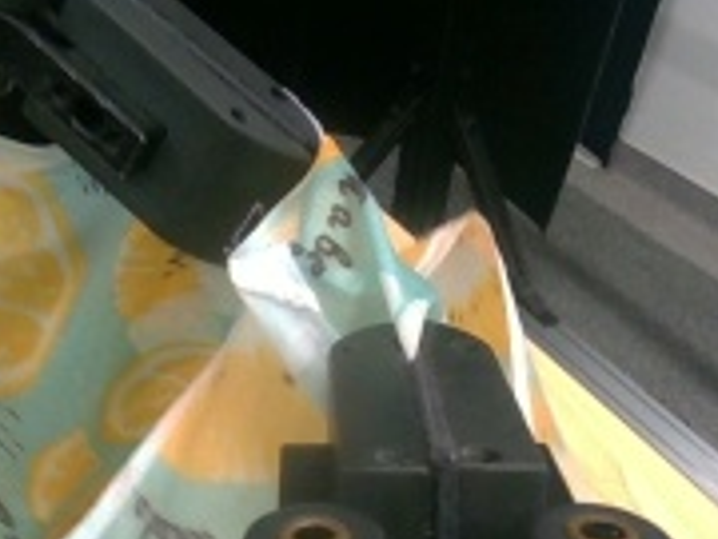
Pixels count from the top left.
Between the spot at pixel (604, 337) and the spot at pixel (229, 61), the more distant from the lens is the spot at pixel (604, 337).
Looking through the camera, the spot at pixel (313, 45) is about 148 cm away.
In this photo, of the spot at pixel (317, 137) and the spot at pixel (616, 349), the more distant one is the spot at pixel (616, 349).
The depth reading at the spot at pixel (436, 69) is 161 cm.
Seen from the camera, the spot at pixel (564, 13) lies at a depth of 142 cm.
